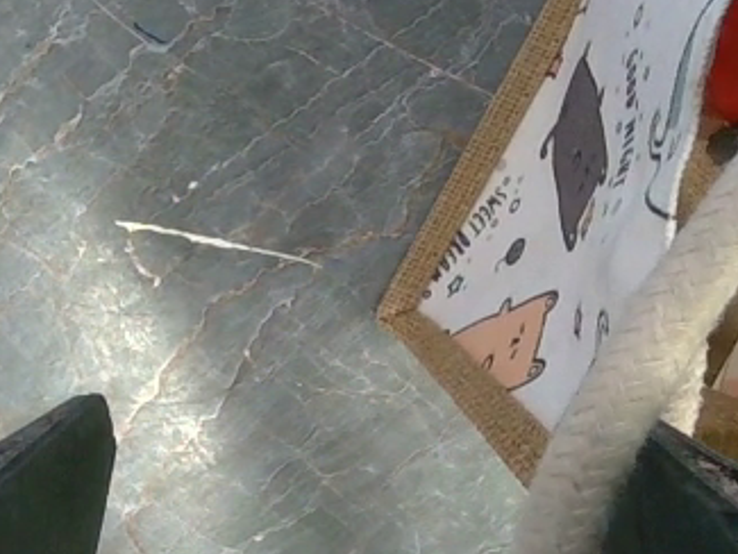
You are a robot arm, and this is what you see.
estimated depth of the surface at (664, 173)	17.1 centimeters
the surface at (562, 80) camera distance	29.2 centimeters
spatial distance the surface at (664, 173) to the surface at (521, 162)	12.7 centimeters
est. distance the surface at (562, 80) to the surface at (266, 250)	11.3 centimeters
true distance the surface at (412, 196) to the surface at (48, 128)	12.1 centimeters
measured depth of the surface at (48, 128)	28.1 centimeters
